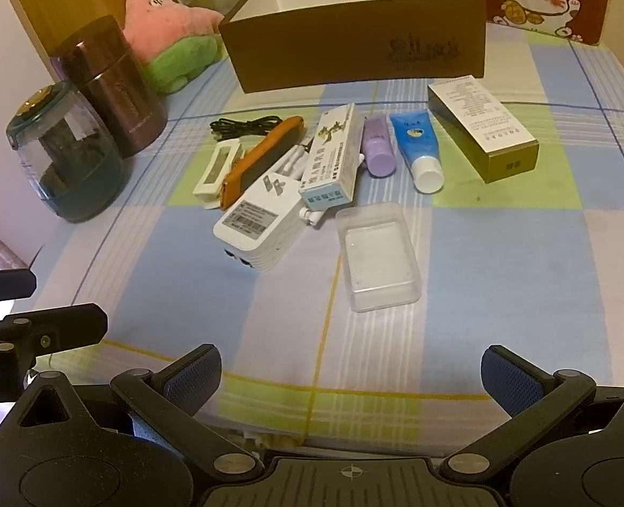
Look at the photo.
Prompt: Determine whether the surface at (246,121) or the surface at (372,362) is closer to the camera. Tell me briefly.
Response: Going with the surface at (372,362).

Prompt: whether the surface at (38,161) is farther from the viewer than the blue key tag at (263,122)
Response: I don't see a blue key tag.

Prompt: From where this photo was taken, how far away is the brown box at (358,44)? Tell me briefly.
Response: Roughly 45.3 centimeters from the viewpoint.

